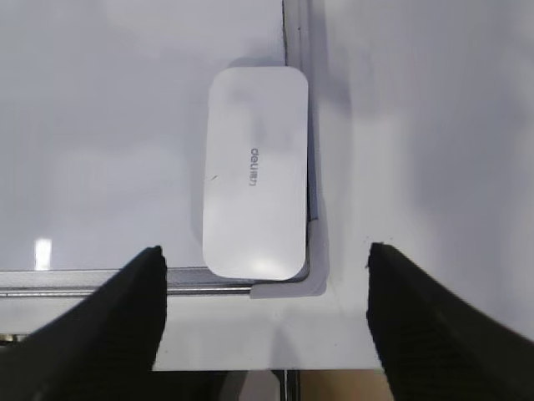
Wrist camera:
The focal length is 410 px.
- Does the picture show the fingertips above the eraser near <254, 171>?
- no
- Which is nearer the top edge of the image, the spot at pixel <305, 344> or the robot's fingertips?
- the robot's fingertips
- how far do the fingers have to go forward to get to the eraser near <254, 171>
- 120 mm
